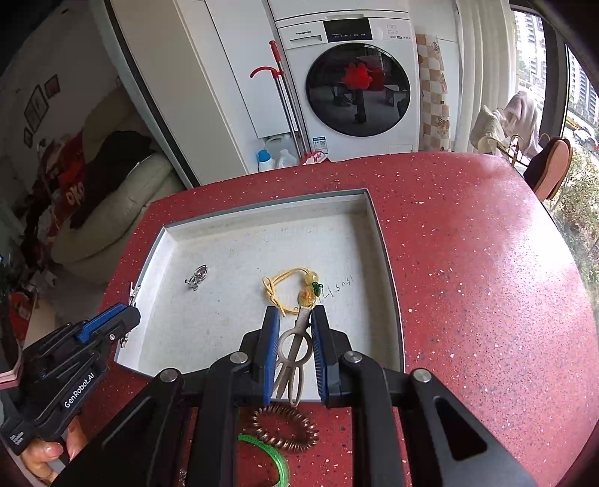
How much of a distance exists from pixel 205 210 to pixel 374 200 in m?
0.271

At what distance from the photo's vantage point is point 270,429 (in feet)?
0.507

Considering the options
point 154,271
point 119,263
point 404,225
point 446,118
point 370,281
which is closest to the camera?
point 370,281

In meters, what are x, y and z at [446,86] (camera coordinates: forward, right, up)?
(0.736, 0.790, 0.871)

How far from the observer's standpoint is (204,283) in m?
0.264

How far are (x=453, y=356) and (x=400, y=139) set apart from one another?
117.7cm

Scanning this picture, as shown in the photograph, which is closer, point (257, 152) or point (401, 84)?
point (401, 84)

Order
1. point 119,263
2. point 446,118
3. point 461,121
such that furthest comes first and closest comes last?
point 446,118 → point 461,121 → point 119,263

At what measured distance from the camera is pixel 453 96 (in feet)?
2.619

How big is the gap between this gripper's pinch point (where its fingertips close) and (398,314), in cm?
8.3

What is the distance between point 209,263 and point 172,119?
2.729 feet

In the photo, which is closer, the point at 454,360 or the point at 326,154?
the point at 454,360

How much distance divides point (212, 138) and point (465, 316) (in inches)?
38.95

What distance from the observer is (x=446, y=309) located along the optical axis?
177mm

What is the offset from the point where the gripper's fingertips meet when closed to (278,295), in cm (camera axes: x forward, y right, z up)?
(10.1, -1.6, -0.3)

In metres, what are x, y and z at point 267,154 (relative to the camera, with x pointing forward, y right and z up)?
(1.083, -0.132, 0.512)

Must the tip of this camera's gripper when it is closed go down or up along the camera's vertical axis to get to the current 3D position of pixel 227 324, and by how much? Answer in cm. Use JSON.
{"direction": "down", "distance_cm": 3.4}

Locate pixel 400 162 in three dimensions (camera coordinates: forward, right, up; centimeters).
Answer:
(32.0, 17.1, 15.0)

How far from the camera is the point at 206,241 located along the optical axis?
31.0cm

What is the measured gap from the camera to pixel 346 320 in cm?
19.7

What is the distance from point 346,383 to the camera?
66 millimetres

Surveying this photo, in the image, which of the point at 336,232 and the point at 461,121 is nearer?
the point at 336,232

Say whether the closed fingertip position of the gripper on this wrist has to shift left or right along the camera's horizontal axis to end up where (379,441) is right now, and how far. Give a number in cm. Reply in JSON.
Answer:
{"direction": "right", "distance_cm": 1.9}

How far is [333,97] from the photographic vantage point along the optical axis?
2.886 ft

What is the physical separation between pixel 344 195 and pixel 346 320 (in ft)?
0.459

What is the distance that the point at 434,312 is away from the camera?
18.0 centimetres

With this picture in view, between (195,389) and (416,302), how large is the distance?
7.75 inches
